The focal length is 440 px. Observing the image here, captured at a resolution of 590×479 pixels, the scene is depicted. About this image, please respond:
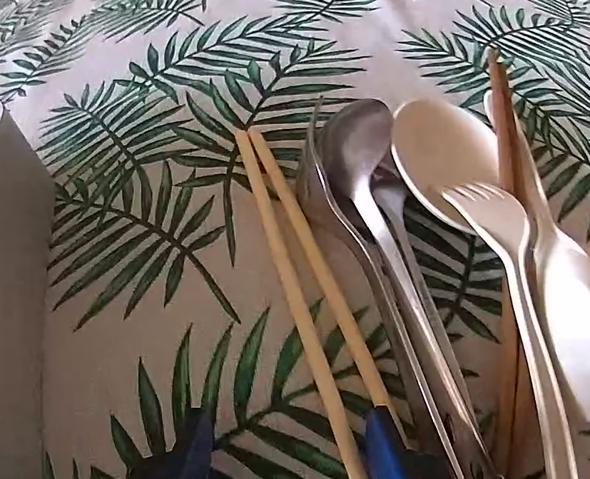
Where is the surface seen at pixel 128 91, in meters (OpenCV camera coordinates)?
(-0.091, -0.085, 0.223)

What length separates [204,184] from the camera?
0.585ft

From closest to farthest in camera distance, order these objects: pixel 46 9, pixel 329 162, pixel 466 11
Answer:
pixel 329 162 → pixel 466 11 → pixel 46 9

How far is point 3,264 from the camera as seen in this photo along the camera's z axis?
126 mm

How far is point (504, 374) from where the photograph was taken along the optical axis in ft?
0.396

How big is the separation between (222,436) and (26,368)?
0.073 m

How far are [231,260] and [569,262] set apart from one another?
0.385ft

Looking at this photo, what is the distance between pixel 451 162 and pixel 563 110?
0.367ft

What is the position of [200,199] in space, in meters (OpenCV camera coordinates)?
(-0.038, -0.016, 0.174)

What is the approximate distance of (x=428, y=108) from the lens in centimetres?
16.0

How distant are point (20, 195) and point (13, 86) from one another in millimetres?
167

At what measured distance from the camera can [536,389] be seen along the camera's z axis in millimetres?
112

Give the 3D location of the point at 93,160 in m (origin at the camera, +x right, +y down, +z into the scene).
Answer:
(-0.096, -0.041, 0.194)

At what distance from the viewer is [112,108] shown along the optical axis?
0.694ft

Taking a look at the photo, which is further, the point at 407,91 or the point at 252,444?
the point at 407,91

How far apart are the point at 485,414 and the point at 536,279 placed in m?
0.046

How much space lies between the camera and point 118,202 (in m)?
0.177

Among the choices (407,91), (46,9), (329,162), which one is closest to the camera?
(329,162)

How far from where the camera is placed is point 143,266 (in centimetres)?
15.8

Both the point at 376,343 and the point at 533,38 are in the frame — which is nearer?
the point at 376,343

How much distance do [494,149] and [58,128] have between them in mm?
215

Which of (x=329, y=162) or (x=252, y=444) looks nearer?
(x=252, y=444)

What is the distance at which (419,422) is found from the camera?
0.392 feet
